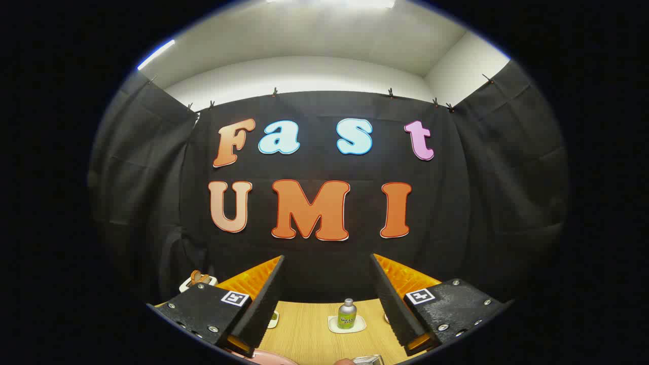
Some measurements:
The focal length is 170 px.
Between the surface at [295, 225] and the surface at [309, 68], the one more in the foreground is the surface at [295, 225].
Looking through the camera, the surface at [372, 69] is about 1059 mm away.
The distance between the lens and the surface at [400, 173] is 773 mm.
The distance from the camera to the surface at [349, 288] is 696 mm.
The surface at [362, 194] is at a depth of 756 mm.
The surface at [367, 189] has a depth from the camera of 759 mm.
